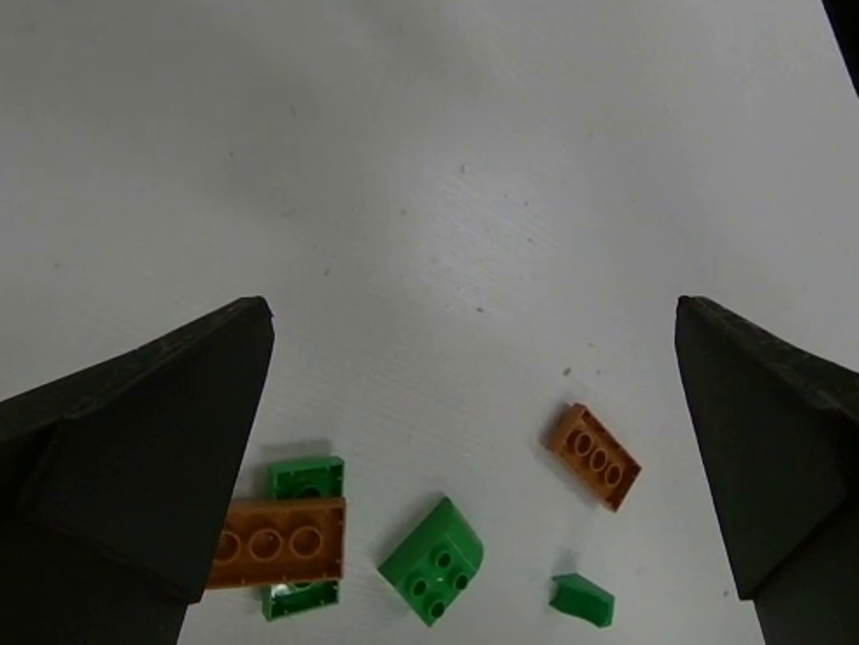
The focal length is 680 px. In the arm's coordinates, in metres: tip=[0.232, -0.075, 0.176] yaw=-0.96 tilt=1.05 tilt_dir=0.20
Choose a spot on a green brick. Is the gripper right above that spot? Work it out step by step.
Green brick: pixel (433, 565)
Spot straight below the gripper: (256, 287)
Offset right in the image ≈ 0.077 m
Offset up in the image ≈ -0.132 m
Image right, in the arm's axes = (cos(yaw), sin(yaw)) = (cos(-0.96), sin(-0.96)) = (0.574, -0.819)
Image up, in the arm's axes = (-sin(yaw), cos(yaw)) = (0.819, 0.574)
Move = offset right × image right + offset up × image up = 0.077 × (0.574, -0.819) + (-0.132) × (0.819, 0.574) = (-0.064, -0.139) m
Target = tip + move = (0.232, -0.075) + (-0.064, -0.139) = (0.168, -0.214) m
Length of the move = √((-0.064)² + (-0.139)²) = 0.153 m
Lined up (within 0.02 m)? 0.153 ≥ 0.02, so no
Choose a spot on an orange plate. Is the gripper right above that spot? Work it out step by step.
Orange plate: pixel (275, 541)
Spot straight below the gripper: (256, 287)
Offset right in the image ≈ 0.003 m
Offset up in the image ≈ -0.104 m
Image right, in the arm's axes = (cos(yaw), sin(yaw)) = (cos(-0.96), sin(-0.96)) = (0.574, -0.819)
Image up, in the arm's axes = (-sin(yaw), cos(yaw)) = (0.819, 0.574)
Move = offset right × image right + offset up × image up = 0.003 × (0.574, -0.819) + (-0.104) × (0.819, 0.574) = (-0.083, -0.062) m
Target = tip + move = (0.232, -0.075) + (-0.083, -0.062) = (0.149, -0.137) m
Length of the move = √((-0.083)² + (-0.062)²) = 0.104 m
Lined up (within 0.02 m)? 0.104 ≥ 0.02, so no
